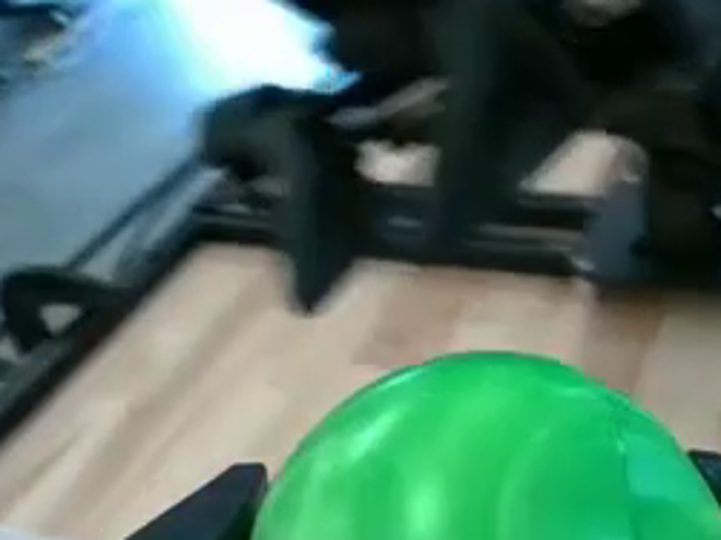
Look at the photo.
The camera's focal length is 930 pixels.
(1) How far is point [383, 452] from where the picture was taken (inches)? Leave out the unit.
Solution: 3.0
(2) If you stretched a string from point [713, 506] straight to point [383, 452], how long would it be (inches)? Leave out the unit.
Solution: 1.2
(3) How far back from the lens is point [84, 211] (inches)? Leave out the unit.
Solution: 111.8
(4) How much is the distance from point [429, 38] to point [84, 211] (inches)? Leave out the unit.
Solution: 105.2
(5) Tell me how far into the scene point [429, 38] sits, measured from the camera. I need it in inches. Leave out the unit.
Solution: 12.2
